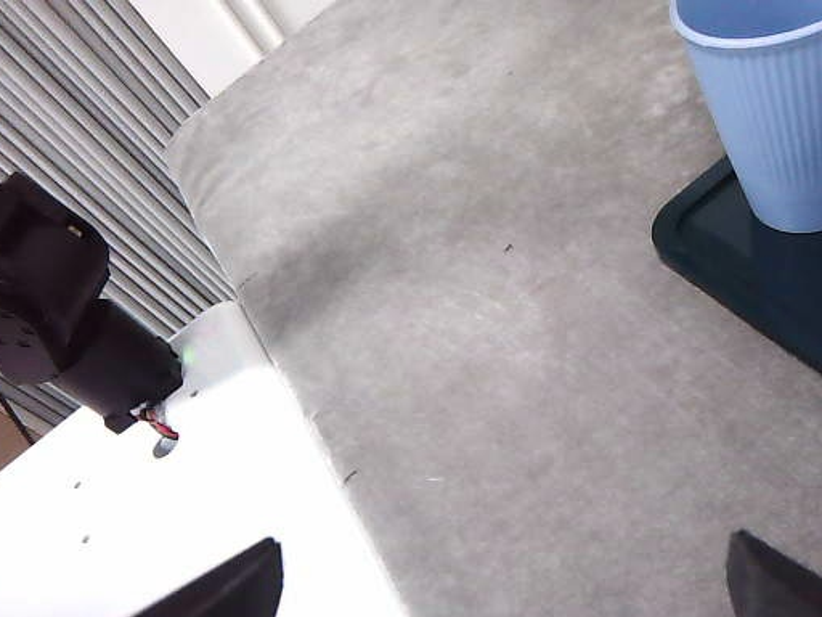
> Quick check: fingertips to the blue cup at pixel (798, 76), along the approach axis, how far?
~16.9 cm
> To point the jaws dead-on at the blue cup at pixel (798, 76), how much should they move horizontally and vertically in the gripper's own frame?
right 10.2 cm, up 8.0 cm
